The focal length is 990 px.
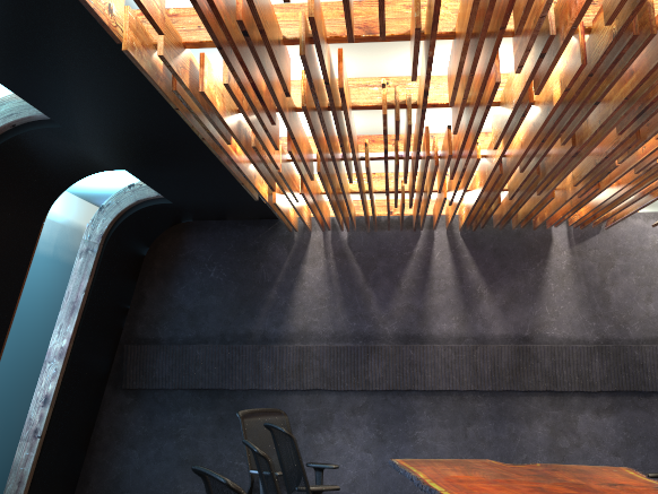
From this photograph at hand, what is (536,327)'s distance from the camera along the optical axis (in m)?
10.7

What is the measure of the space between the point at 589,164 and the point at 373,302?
3.98m

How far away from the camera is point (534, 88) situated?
5.01 metres

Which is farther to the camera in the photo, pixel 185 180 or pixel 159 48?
pixel 185 180

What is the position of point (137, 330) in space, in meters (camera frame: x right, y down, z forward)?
(-2.07, 0.89, 10.89)

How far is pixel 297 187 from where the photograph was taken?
849 cm

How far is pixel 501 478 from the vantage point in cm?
732

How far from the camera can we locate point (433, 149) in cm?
713

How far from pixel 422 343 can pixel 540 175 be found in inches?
137

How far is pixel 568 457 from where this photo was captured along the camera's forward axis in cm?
1051

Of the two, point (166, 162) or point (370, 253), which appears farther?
point (370, 253)

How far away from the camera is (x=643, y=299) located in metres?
10.6

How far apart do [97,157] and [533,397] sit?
5.49 metres

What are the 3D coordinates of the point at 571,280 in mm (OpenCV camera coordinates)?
(2506, 323, 10674)

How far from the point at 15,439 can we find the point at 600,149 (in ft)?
22.3

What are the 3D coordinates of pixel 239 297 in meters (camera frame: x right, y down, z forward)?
(-0.97, 0.53, 10.87)

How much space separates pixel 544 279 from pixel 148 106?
20.0 ft

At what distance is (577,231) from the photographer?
35.2 feet

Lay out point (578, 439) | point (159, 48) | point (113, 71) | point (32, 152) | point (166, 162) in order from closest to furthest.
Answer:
point (159, 48)
point (113, 71)
point (32, 152)
point (166, 162)
point (578, 439)

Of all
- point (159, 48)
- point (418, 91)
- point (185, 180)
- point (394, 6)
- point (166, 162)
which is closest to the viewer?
point (159, 48)

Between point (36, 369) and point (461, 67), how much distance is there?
7.91 m

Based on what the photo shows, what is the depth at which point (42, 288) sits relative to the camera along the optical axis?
36.8 ft
